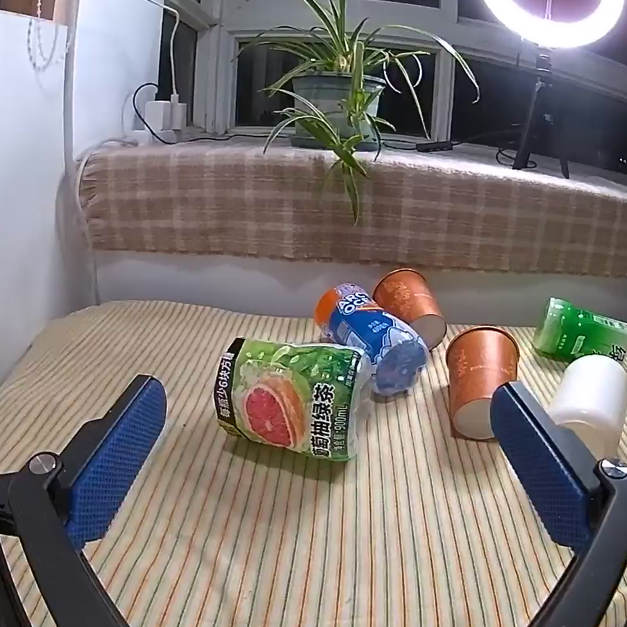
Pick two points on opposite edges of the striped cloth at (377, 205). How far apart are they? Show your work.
True span ≈ 13.4 cm
Edge pixels: (374, 263), (380, 156)
Apparent span = √((380 − 374)² + (263 − 156)²) = 107 px
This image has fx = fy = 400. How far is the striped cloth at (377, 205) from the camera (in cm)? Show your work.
Distance = focal length × true span / apparent span = 400 × 13.4 / 107 = 50.1 cm
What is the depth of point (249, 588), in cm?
16.7
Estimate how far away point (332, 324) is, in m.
0.393
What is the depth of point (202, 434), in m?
0.284
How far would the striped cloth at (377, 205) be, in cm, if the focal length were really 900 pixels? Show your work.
Distance = focal length × true span / apparent span = 900 × 13.4 / 107 = 112.7 cm
